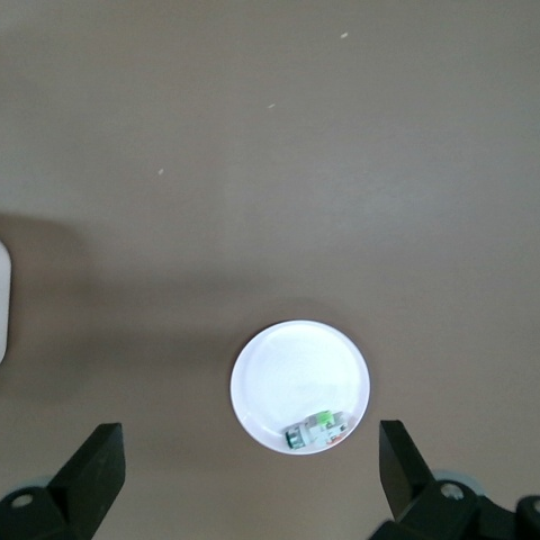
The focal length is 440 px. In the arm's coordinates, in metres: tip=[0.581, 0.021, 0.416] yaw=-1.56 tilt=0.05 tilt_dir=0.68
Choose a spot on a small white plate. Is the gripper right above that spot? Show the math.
Small white plate: at (298, 370)
Going straight down, the gripper lands at: (278, 291)
Offset right in the picture ≈ 0.026 m
Offset up in the picture ≈ -0.109 m
Picture right, in the arm's axes = (cos(yaw), sin(yaw)) = (cos(-1.56), sin(-1.56)) = (0.011, -1.000)
Picture up, in the arm's axes = (-sin(yaw), cos(yaw)) = (1.000, 0.011)
Move = offset right · picture right + offset up · picture up = 0.026 · (0.011, -1.000) + (-0.109) · (1.000, 0.011) = (-0.109, -0.027) m
New position = tip + move = (0.581, 0.021) + (-0.109, -0.027) = (0.472, -0.006) m
Length of the move = √((-0.109)² + (-0.027)²) = 0.112 m
Lined up (within 0.02 m)? 0.112 ≥ 0.02, so no
